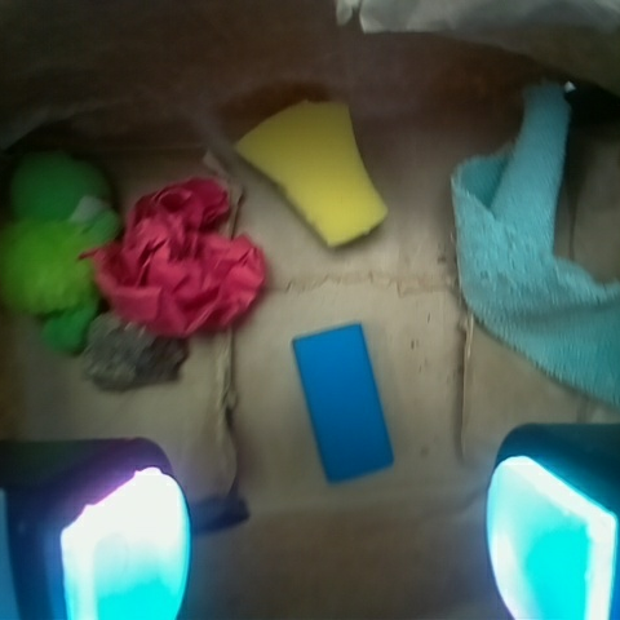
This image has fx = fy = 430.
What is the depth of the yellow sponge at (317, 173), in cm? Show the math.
True size ≈ 3.4 cm
Opposite edges: (290, 200), (353, 140)
Size in pixels = √((353 − 290)² + (200 − 140)²) = 87 px
Depth = focal length × true size ÷ size in pixels = 430 × 3.4 ÷ 87 = 16.8 cm
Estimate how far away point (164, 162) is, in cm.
18.0
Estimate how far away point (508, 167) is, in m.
0.147
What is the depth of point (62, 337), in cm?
16.6
